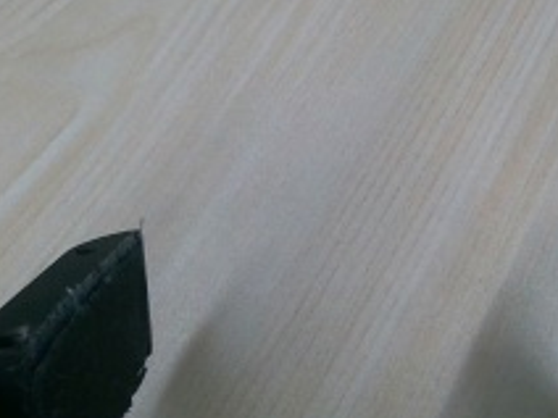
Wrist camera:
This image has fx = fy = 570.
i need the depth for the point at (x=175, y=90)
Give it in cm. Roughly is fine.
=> 15 centimeters, roughly.
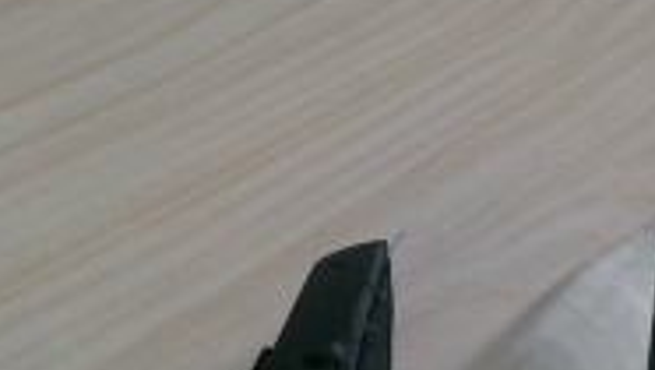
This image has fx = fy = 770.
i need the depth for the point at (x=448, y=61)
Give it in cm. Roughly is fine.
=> 20 centimeters, roughly.
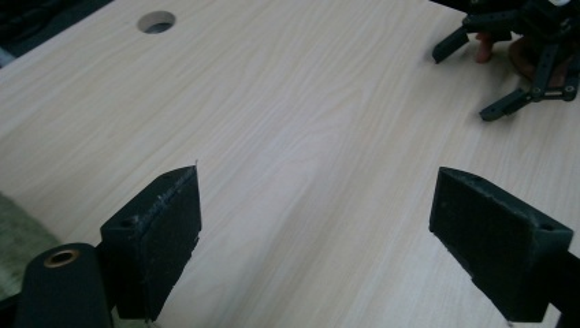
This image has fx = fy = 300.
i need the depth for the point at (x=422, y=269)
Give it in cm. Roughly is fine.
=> 24 centimeters, roughly.
